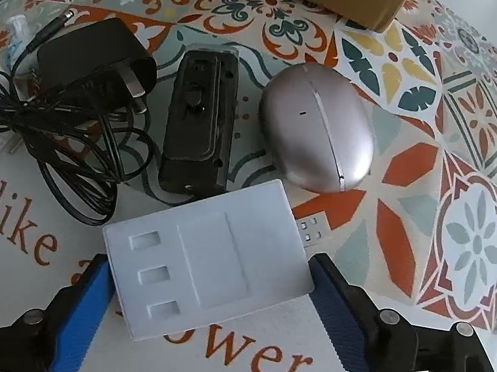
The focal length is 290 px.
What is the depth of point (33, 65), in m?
0.133
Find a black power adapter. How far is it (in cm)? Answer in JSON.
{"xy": [100, 58], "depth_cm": 11.8}
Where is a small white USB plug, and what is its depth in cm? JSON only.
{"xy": [313, 226], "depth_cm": 12.6}
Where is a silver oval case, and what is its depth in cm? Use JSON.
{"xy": [318, 127], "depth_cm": 10.9}
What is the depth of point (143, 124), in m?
0.141
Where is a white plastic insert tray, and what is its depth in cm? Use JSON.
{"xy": [207, 266], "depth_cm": 10.6}
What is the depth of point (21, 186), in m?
0.132
